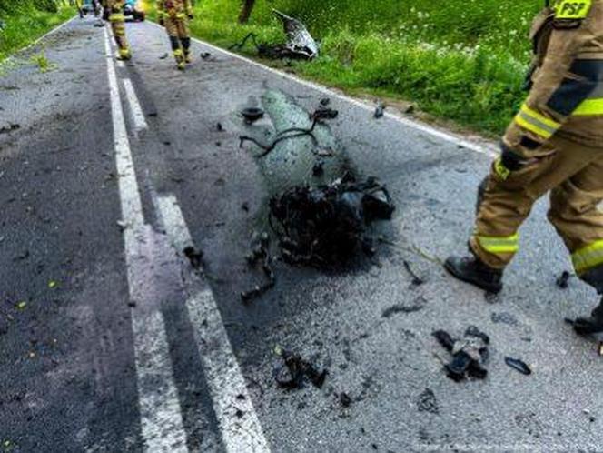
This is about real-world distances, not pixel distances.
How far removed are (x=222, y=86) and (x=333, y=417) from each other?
313 inches

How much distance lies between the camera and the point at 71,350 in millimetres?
2811

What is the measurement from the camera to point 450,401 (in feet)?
7.98

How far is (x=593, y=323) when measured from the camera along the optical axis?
2801 millimetres

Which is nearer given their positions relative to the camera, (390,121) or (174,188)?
(174,188)

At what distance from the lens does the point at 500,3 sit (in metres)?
14.9

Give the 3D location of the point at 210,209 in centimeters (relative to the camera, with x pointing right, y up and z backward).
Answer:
(-80, 15, -445)

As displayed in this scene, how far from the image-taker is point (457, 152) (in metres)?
5.66

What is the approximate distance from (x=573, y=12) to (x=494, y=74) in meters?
5.68

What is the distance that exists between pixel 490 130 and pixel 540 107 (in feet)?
13.7

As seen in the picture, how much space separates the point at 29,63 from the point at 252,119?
405 inches

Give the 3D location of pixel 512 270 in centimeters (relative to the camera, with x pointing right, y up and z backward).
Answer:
(144, -30, -347)

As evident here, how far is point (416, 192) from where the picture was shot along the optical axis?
4684 mm

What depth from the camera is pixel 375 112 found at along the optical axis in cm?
715

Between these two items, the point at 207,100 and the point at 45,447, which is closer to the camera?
the point at 45,447

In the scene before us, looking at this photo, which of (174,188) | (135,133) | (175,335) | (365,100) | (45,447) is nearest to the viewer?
(45,447)

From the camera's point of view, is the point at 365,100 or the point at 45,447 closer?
the point at 45,447

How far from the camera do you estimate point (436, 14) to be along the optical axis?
639 inches

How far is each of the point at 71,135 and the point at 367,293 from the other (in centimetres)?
517

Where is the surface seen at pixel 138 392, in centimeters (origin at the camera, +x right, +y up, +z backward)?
(-80, -82, -250)

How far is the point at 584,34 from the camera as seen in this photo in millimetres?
2252

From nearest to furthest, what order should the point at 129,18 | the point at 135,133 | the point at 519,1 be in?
the point at 135,133 → the point at 519,1 → the point at 129,18

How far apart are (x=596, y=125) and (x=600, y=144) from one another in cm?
11
